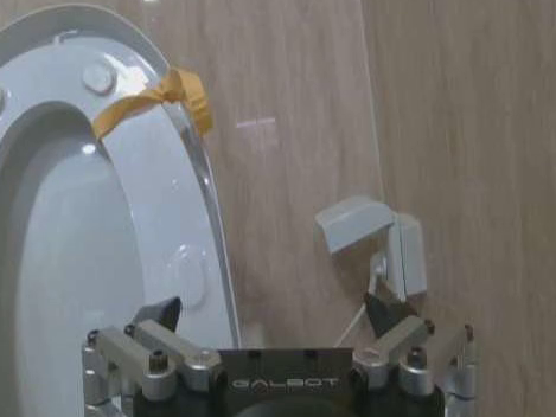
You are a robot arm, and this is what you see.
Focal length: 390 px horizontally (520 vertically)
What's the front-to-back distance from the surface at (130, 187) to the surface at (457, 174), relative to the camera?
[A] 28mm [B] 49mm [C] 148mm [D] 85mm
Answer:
[C] 148mm
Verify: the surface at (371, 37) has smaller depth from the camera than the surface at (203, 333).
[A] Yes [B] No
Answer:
[B] No
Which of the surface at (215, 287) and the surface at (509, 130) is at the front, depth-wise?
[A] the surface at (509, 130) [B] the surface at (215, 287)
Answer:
[B] the surface at (215, 287)
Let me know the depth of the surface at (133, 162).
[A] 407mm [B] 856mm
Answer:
[A] 407mm
